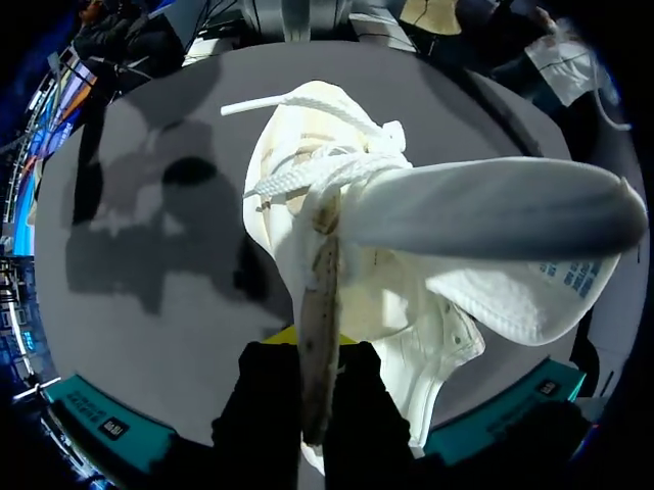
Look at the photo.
The range from the camera to the point at column 269, row 270 is 0.208 meters.
Along the camera's viewing axis, the point at column 179, row 311 is 0.201 meters out.
The point at column 177, row 328 lies at roughly 0.200 meters from the camera.
Along the camera's viewing axis, the point at column 342, row 71 is 0.222 meters out.
From where the picture was taken, the point at column 250, row 302 is about 0.206 meters away.
The camera depth at the point at column 203, row 181 is 0.209 meters.
The point at column 199, row 217 is at a depth of 0.207 meters.
